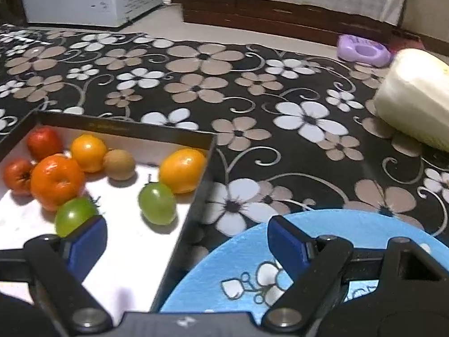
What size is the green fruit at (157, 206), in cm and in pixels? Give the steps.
Actual size ≈ 3.0 cm
Endpoints: (157, 182), (157, 225)
Size in pixels = 225 - 182 = 43 px
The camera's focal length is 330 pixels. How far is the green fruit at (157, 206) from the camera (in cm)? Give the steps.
Distance from the camera = focal length · actual size / size in pixels = 330 · 3.0 / 43 = 23.0 cm
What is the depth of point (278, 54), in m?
0.45
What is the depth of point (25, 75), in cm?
44.2
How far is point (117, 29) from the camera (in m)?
1.83
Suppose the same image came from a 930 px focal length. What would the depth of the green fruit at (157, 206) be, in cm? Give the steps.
Distance from the camera = focal length · actual size / size in pixels = 930 · 3.0 / 43 = 64.9 cm
